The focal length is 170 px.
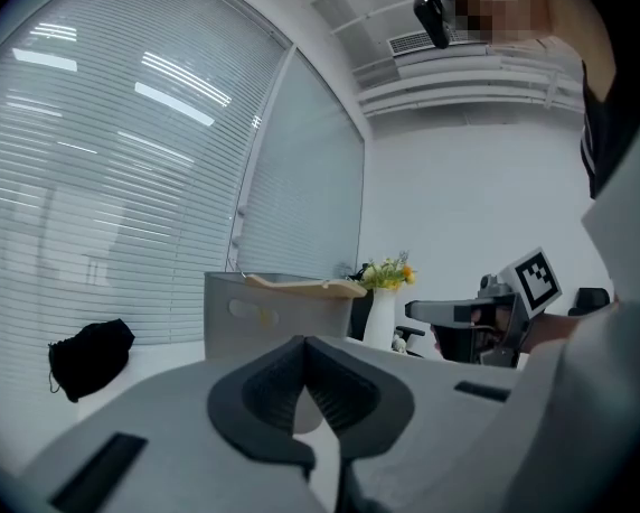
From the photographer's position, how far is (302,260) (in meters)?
0.849

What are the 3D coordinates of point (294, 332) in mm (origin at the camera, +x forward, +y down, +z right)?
(204, 98, -31)

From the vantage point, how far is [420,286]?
1.325 m

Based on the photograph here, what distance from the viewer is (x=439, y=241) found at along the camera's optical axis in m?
1.309

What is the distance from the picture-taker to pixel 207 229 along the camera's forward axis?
447 mm

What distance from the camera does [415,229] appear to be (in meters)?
1.410

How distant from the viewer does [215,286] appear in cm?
23.5

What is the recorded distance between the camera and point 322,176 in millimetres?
949

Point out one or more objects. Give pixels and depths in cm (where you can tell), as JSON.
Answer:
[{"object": "hanger", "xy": [300, 287]}, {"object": "container", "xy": [240, 316], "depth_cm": 22.4}]

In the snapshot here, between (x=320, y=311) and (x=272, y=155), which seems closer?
(x=320, y=311)

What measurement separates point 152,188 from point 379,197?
1698 millimetres

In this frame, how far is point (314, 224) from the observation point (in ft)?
3.004

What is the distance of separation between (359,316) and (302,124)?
1.289 metres

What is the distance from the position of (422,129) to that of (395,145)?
38.5 cm

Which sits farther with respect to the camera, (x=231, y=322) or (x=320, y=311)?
(x=231, y=322)

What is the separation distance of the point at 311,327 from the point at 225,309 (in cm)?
13.8

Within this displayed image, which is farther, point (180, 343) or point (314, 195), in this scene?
point (314, 195)

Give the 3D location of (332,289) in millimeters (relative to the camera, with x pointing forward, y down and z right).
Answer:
(200, 40, 16)
